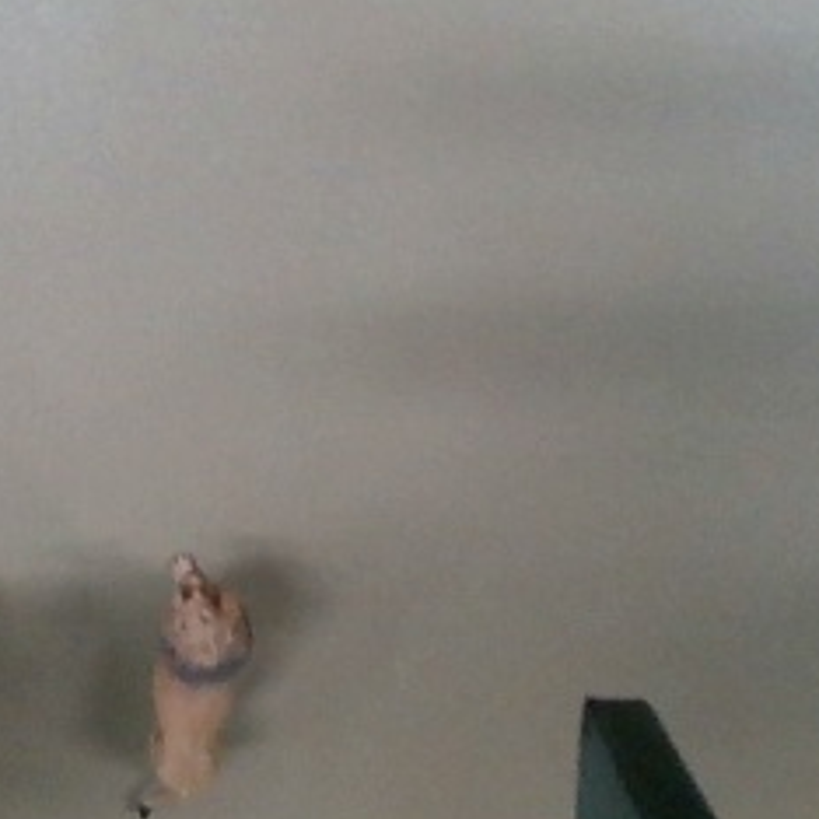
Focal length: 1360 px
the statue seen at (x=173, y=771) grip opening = 3.1 cm
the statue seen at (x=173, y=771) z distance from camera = 50.1 cm
